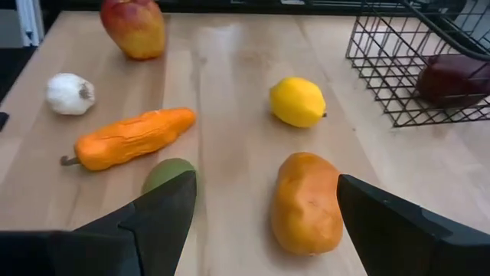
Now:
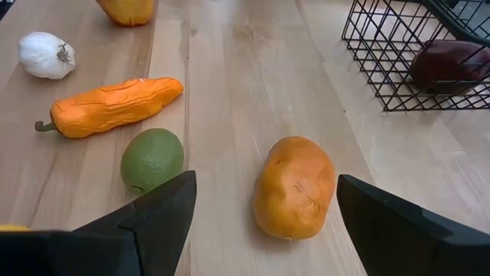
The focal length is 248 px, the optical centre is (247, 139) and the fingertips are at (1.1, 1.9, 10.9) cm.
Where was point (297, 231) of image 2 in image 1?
[319, 246]
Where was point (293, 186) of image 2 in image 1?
[309, 203]
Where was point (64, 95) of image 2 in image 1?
[86, 129]
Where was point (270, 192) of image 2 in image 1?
[288, 211]
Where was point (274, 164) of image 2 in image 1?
[287, 183]
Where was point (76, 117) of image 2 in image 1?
[98, 151]
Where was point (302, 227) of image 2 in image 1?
[323, 241]
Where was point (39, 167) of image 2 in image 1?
[64, 201]
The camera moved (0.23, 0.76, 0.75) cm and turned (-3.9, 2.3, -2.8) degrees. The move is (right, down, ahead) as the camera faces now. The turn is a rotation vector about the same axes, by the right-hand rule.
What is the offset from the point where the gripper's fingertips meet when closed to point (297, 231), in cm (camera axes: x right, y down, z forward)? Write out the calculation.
Same point in image 1: (319, 246)
Lens distortion: small
Without the rotation = (319, 246) rotated by (3.9, -2.3, 2.8) degrees = (302, 229)
Disparity in x = 302 - 297 = 5 px, too small to triangulate
Depth by eye: about 17.8 cm
Right of the camera = (x - centre x) * depth / focal length = (297 - 247) * 17.8 / 248 = 3.6 cm
Down from the camera = (y - centre y) * depth / focal length = (231 - 139) * 17.8 / 248 = 6.6 cm
Offset = (right, down, depth) - fingertips = (3.6, 6.6, 17.8) - (1.1, 1.9, 10.9) = (2.5, 4.7, 6.9) cm
If I closed now, would that point be between the fingertips? no
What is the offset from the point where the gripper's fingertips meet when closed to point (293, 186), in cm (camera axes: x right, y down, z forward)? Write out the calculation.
Same point in image 1: (309, 203)
Lens distortion: small
Without the rotation = (309, 203) rotated by (3.9, -2.3, 2.8) degrees = (295, 187)
Disparity in x = 295 - 293 = 2 px, too small to triangulate
Depth by eye: about 18.0 cm
Right of the camera = (x - centre x) * depth / focal length = (293 - 247) * 18.0 / 248 = 3.3 cm
Down from the camera = (y - centre y) * depth / focal length = (186 - 139) * 18.0 / 248 = 3.4 cm
Offset = (right, down, depth) - fingertips = (3.3, 3.4, 18.0) - (1.1, 1.9, 10.9) = (2.2, 1.5, 7.1) cm
If I closed now, would that point be between the fingertips? no
